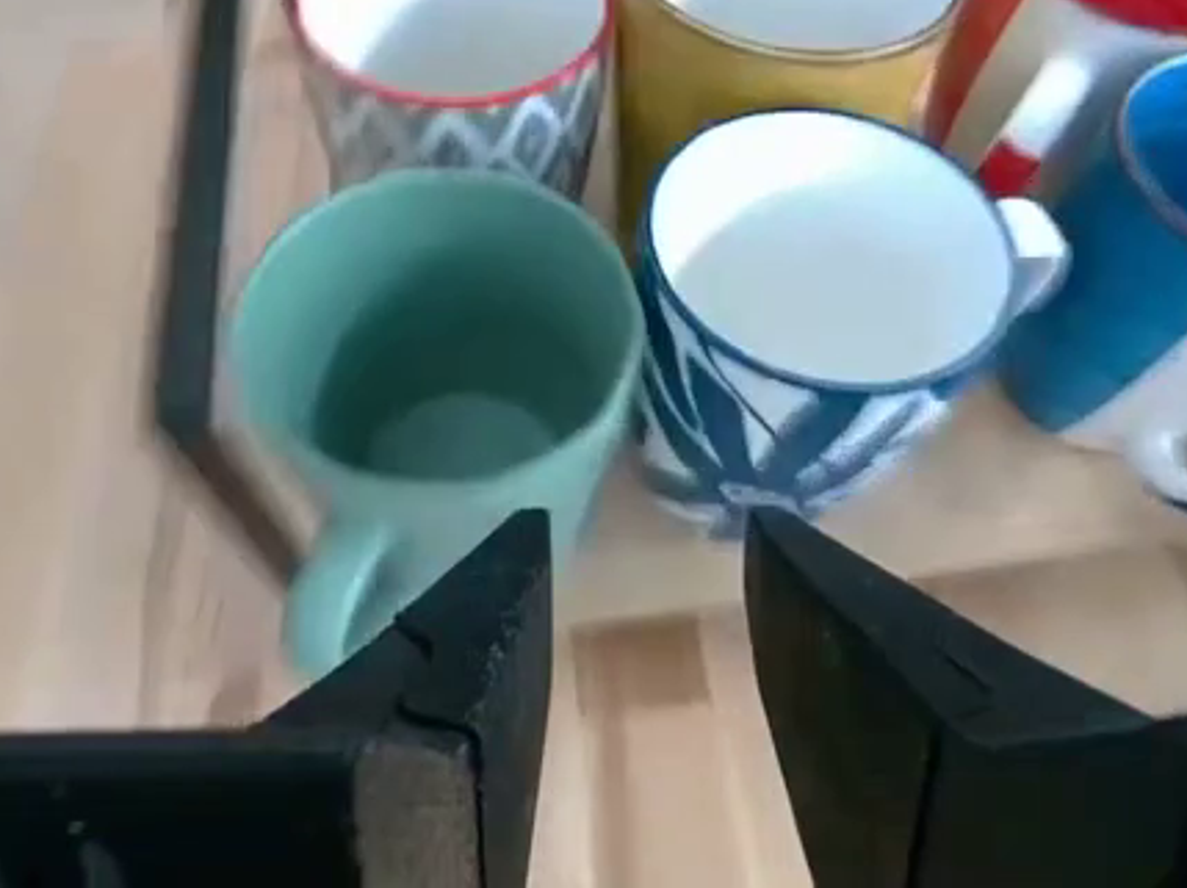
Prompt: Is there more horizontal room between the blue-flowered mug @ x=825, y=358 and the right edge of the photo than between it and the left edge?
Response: no

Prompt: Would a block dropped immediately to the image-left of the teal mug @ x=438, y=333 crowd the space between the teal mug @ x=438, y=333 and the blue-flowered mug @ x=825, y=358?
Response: no

